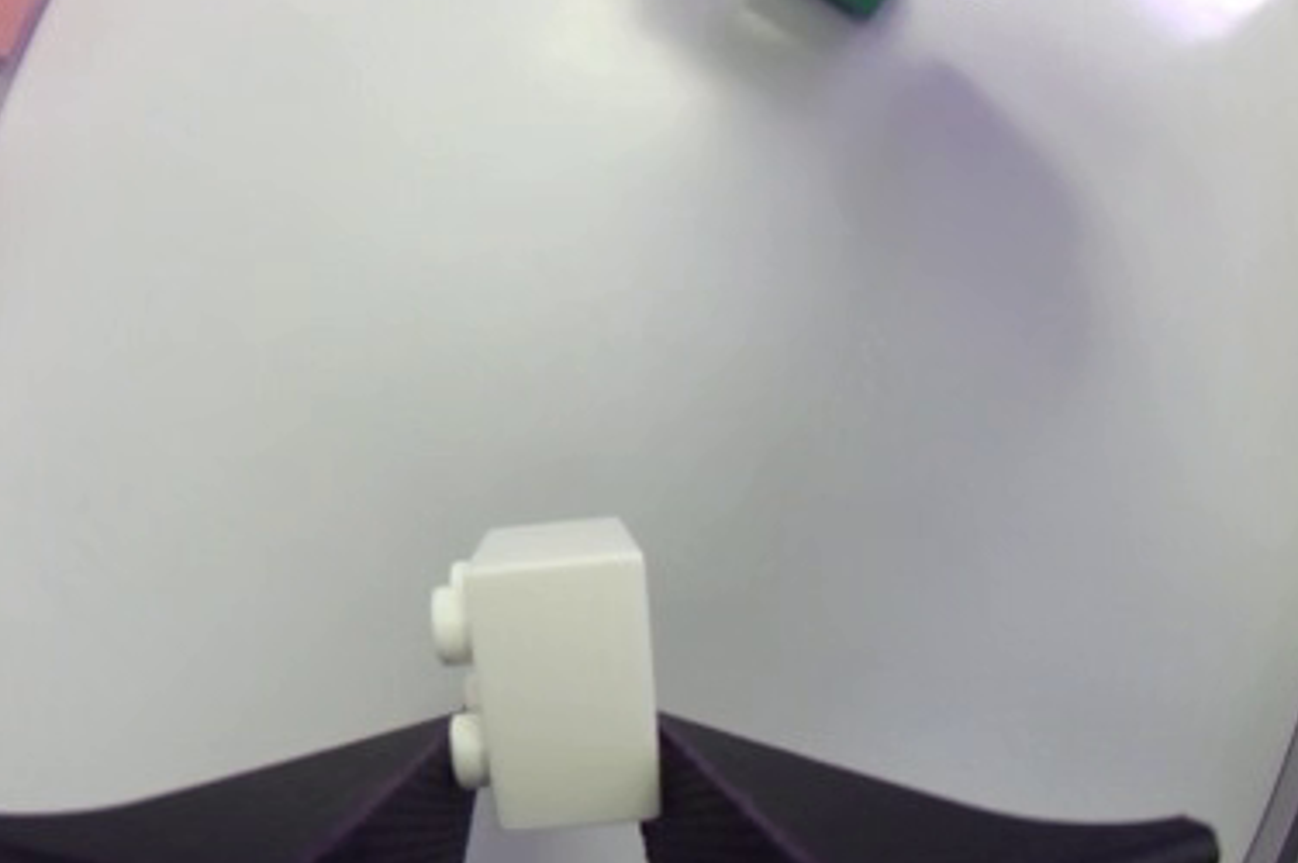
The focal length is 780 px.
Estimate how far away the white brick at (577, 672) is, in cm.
9.9
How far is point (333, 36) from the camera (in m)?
0.164
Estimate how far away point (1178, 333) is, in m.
0.168
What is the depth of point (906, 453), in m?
0.168
